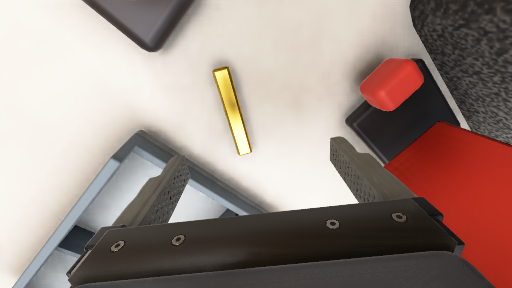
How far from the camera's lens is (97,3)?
14.3cm

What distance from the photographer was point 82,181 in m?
0.219

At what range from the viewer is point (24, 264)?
9.97 inches

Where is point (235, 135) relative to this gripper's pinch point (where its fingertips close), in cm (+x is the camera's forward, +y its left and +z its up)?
(4.6, 2.2, 1.9)

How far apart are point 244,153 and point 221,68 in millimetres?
86

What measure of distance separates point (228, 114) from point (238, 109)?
0.011 meters

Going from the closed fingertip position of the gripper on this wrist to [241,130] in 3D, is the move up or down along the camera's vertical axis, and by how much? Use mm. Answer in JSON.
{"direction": "up", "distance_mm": 24}

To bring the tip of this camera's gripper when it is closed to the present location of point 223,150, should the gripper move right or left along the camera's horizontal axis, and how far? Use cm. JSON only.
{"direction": "left", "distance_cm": 3.7}

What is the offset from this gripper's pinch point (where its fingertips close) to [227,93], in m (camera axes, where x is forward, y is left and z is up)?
(0.028, 0.027, 0.057)

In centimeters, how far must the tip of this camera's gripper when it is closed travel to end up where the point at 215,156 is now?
7.9

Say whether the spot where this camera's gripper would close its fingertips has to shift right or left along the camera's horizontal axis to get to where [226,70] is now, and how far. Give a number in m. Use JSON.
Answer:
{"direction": "left", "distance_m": 0.027}

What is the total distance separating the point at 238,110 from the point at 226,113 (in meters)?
0.012

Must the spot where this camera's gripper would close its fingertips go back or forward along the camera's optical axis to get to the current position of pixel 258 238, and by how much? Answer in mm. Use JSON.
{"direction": "back", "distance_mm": 98}

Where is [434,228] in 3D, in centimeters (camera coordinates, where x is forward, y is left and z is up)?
(6.1, -5.2, -2.5)

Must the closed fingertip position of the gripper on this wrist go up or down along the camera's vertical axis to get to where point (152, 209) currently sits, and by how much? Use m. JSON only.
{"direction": "down", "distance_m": 0.024}

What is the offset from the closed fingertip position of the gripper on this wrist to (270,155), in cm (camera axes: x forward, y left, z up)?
(7.3, -1.5, -0.2)

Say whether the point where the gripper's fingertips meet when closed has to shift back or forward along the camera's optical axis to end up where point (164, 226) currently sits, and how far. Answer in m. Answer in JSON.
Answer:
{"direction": "back", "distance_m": 0.088}

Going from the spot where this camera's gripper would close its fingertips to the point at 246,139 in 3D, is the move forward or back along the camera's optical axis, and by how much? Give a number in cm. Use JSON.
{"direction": "forward", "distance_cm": 5.0}

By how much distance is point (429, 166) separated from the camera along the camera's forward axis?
0.179 m

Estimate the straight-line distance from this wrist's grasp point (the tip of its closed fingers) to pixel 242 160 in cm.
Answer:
7.3
